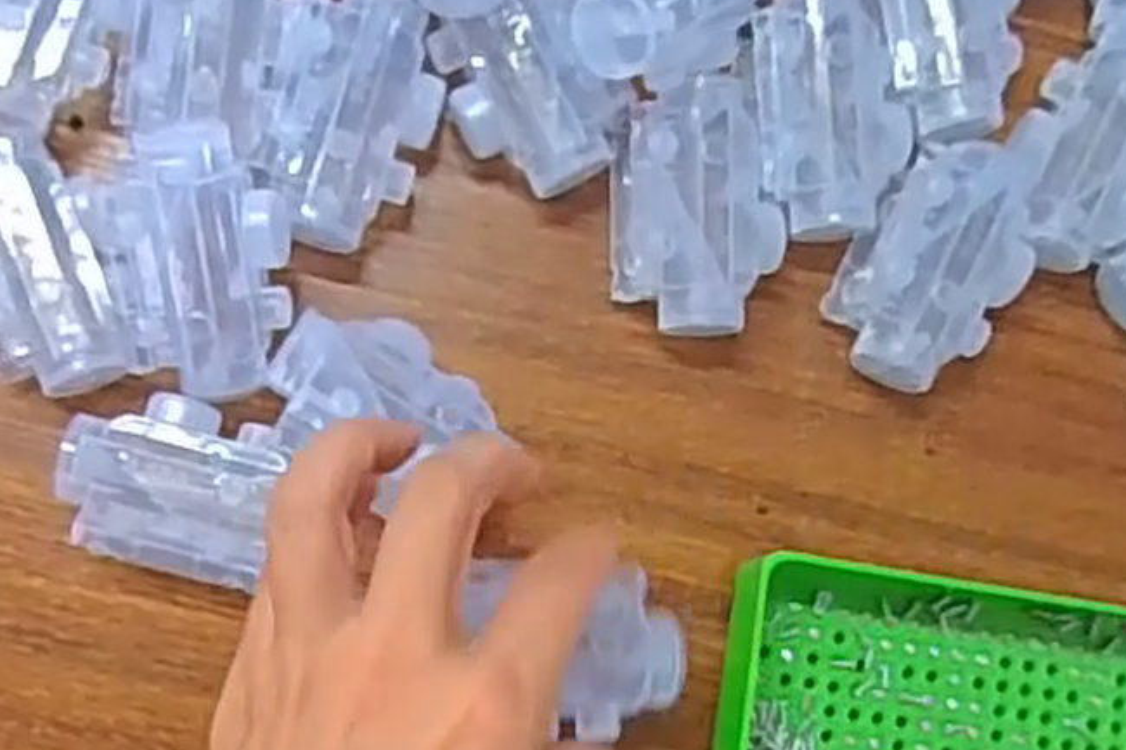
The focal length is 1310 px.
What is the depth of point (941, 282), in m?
0.37
